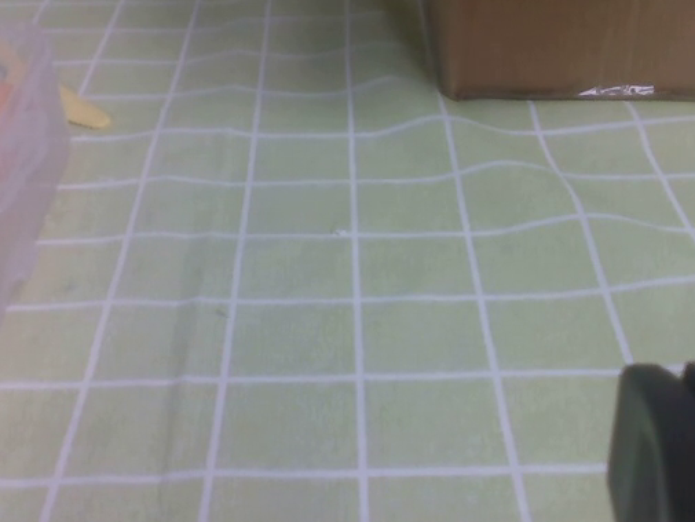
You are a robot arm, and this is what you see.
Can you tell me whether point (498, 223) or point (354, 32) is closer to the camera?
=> point (498, 223)
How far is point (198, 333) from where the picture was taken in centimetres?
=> about 31.3 centimetres
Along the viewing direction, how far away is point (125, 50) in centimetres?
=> about 49.2 centimetres
